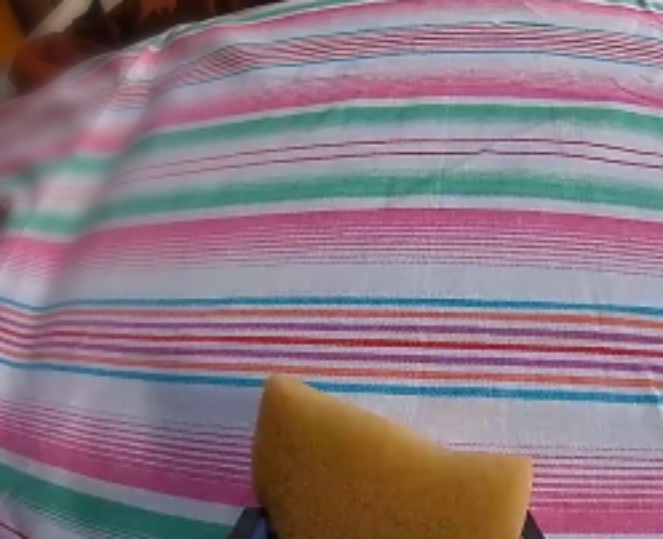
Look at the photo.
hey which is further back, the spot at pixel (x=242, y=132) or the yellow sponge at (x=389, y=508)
the spot at pixel (x=242, y=132)

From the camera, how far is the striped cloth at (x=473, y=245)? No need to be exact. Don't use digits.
sixteen centimetres

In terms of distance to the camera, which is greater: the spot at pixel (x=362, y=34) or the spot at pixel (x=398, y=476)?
the spot at pixel (x=362, y=34)

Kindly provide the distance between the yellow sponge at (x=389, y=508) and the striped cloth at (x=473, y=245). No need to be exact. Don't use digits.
ten centimetres

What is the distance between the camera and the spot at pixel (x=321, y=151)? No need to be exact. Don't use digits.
twenty-one centimetres

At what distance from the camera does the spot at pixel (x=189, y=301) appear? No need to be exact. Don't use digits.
eighteen centimetres

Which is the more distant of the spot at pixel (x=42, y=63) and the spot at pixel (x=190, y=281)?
the spot at pixel (x=42, y=63)

